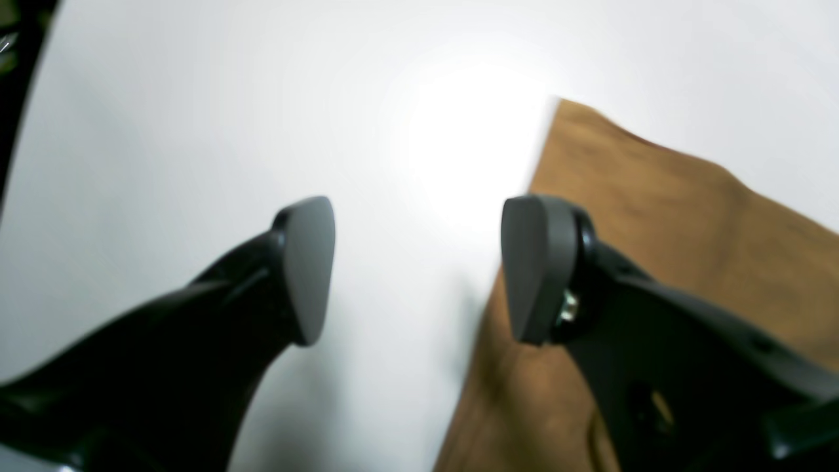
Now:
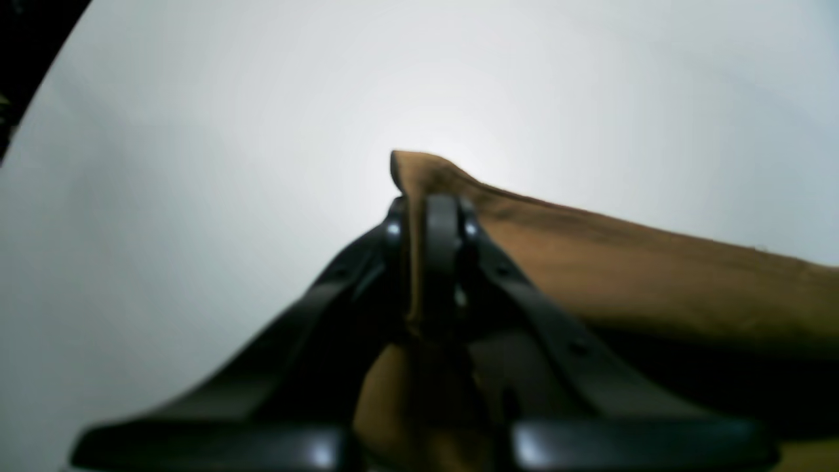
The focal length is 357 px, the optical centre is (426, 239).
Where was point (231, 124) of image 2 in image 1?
[255, 167]
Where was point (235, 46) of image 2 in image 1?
[252, 37]
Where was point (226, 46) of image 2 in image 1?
[240, 37]
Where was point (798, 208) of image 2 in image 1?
out of view
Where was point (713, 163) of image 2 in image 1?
out of view
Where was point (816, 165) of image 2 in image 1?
out of view
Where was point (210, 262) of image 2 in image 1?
hidden
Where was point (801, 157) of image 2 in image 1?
out of view
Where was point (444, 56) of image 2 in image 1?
[540, 86]
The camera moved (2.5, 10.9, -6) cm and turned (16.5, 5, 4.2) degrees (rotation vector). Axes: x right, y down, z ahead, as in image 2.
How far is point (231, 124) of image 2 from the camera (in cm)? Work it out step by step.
Same point in image 1: (255, 167)
Lens distortion: small
With the camera's turn undone = (255, 167) rotated by (-16.5, -5, -4.2) degrees = (216, 284)
Parallax in y = 284 - 124 = 160 px
Pixels from centre = 284 - 239 = 45 px
Depth = (focal length * move down - pixels from centre * move ahead) / parallax = (357 * 10.9 - 45 * (-6)) / 160 = (3891.3 - (-270)) / 160 = 4161.3 / 160 = 26.0 cm
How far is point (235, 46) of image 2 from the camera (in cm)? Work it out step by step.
Same point in image 1: (252, 37)
Lens distortion: small
With the camera's turn undone = (252, 37) rotated by (-16.5, -5, -4.2) degrees = (223, 164)
Parallax in y = 164 - 46 = 118 px
Pixels from centre = 164 - 239 = -75 px
Depth = (focal length * move down - pixels from centre * move ahead) / parallax = (357 * 10.9 - (-75) * (-6)) / 118 = (3891.3 - 450) / 118 = 3441.3 / 118 = 29.2 cm
